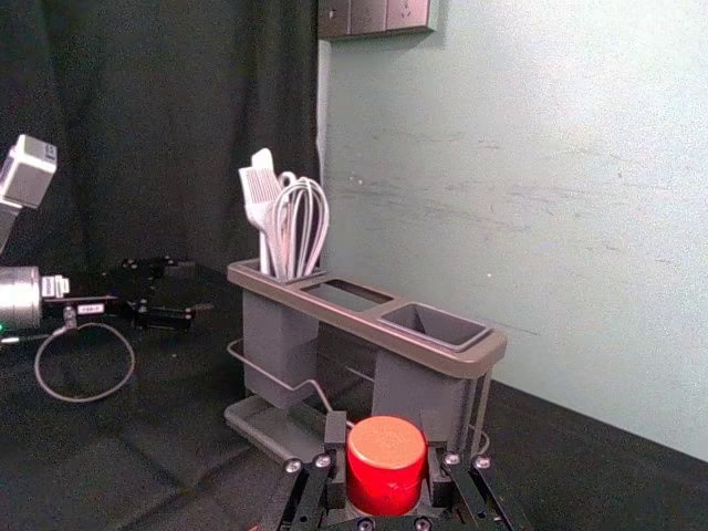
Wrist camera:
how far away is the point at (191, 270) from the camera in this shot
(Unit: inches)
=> 19.8 in.
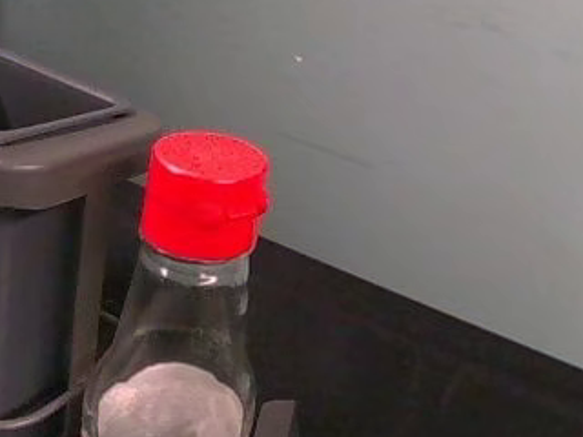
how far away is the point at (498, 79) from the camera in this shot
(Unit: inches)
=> 26.7 in.
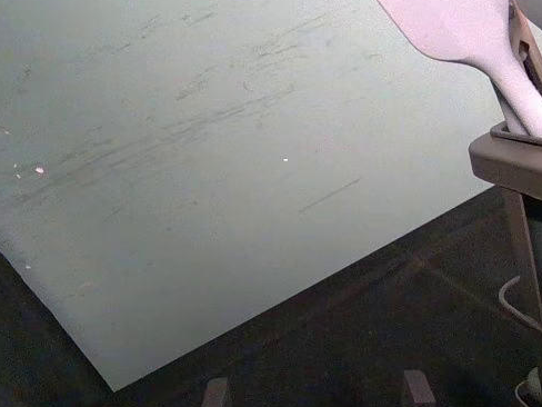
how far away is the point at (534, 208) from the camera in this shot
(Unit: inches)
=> 6.7 in.
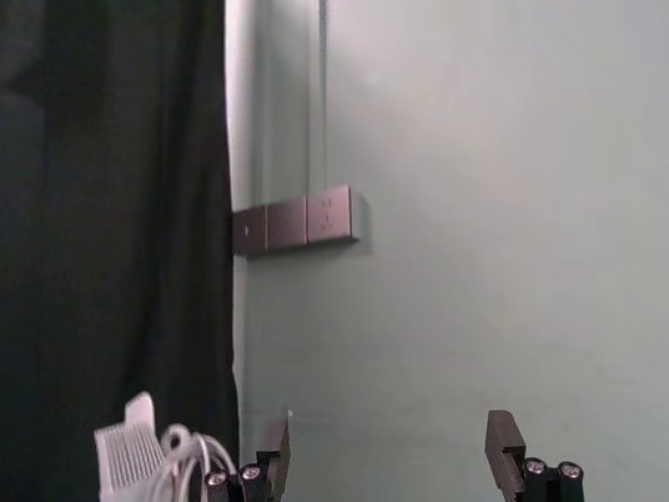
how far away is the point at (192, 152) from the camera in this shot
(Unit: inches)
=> 38.3 in.
